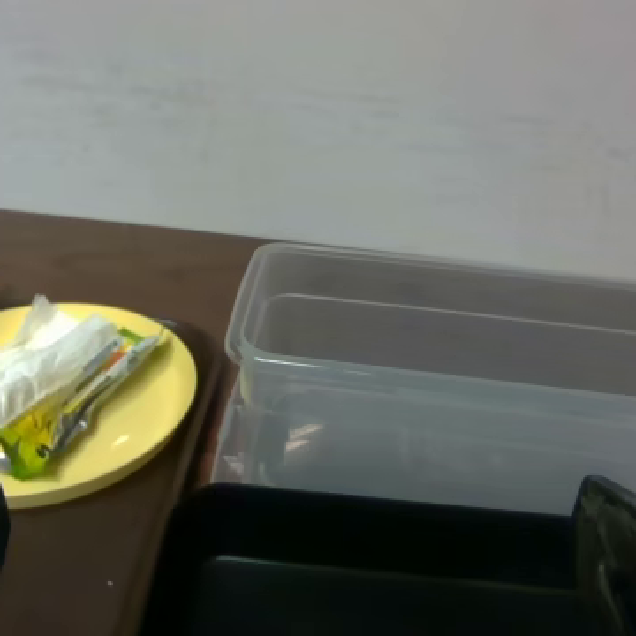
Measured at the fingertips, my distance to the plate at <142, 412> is 27.7 centimeters.
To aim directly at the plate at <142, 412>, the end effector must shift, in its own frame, down.
